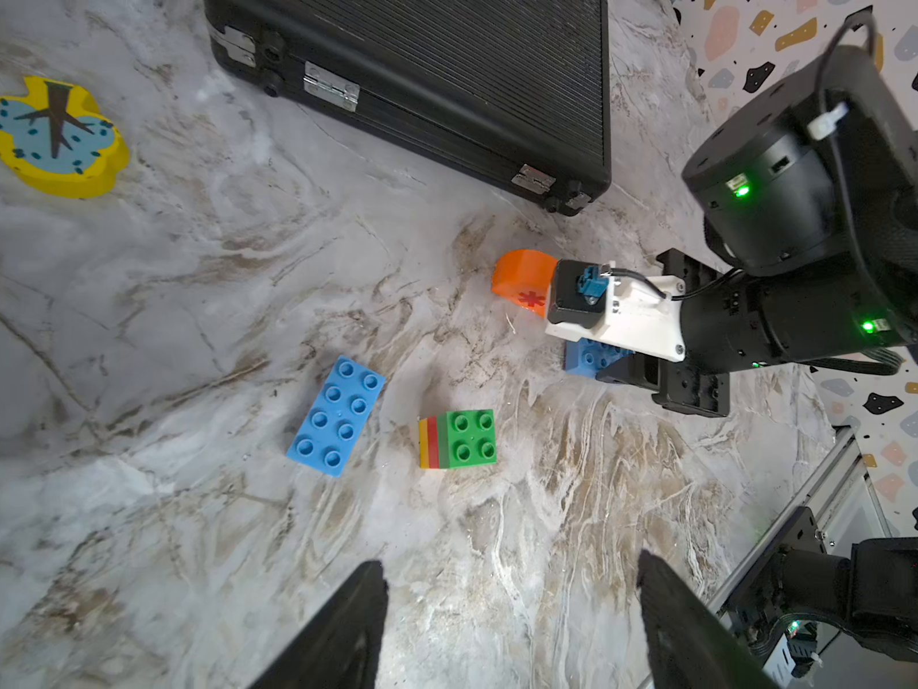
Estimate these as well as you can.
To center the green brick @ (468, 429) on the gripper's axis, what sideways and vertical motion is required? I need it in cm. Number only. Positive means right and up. -2.7, -5.4
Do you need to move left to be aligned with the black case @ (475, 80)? yep
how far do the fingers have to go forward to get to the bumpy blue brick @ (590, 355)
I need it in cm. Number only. 23.9
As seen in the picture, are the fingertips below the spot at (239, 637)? nope
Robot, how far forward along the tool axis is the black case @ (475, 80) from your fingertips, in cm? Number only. 28.0
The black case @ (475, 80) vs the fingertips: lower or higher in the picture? higher
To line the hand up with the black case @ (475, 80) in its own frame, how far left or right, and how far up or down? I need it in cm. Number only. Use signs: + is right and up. -2.8, 13.0
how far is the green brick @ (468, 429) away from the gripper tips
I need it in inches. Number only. 5.6
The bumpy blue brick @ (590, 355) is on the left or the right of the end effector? right
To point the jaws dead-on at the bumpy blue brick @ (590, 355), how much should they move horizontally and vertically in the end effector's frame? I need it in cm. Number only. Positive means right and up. 6.8, -6.3
